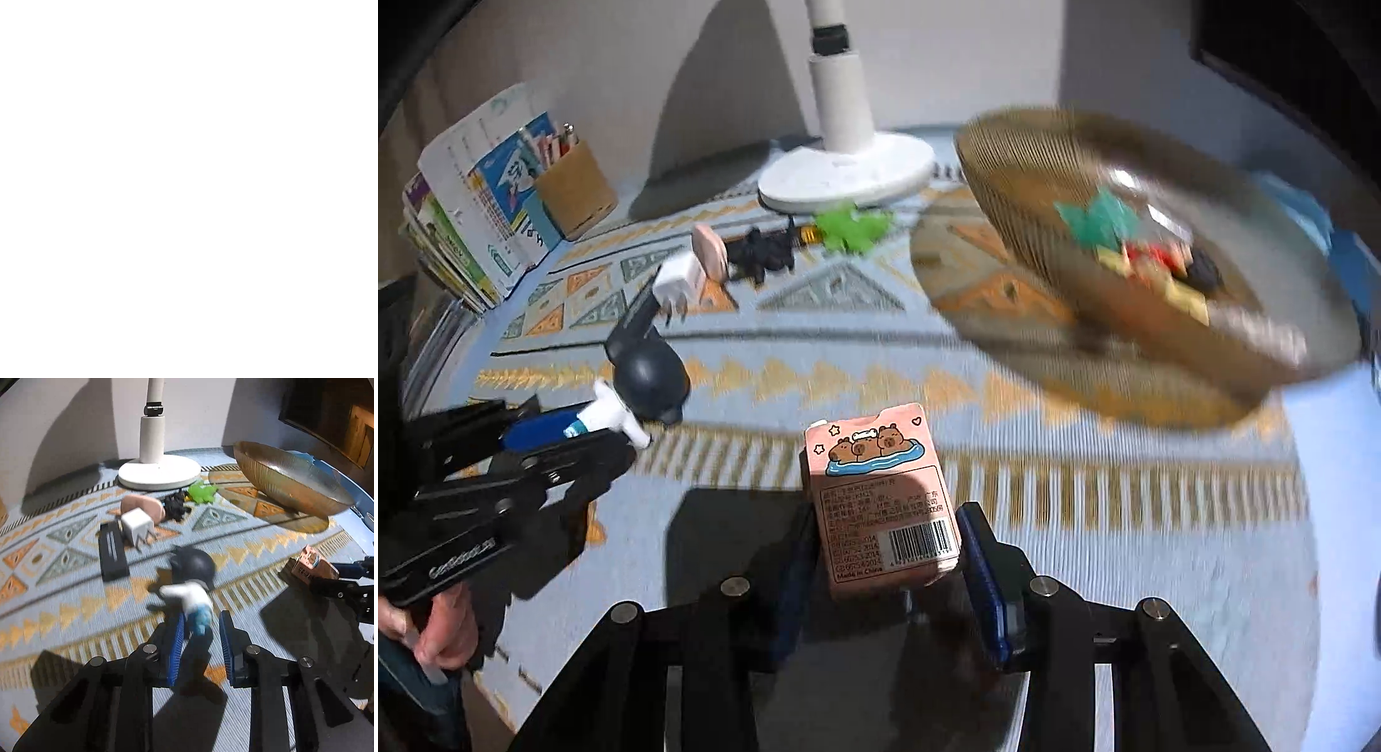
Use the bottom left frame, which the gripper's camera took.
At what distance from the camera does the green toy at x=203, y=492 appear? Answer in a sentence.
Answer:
The depth of the green toy at x=203, y=492 is 24.3 cm.
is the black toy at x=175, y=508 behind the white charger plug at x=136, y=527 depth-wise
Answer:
yes
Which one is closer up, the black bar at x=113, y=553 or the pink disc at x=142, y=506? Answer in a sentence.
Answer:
Measured from the camera, the closer of the black bar at x=113, y=553 and the pink disc at x=142, y=506 is the black bar.
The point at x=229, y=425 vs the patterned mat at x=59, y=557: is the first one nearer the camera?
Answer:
no
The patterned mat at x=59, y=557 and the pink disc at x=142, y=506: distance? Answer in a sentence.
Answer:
The pink disc at x=142, y=506 lies at a distance from the patterned mat at x=59, y=557 of about 11.8 cm.
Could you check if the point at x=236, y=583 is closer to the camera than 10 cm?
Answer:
no
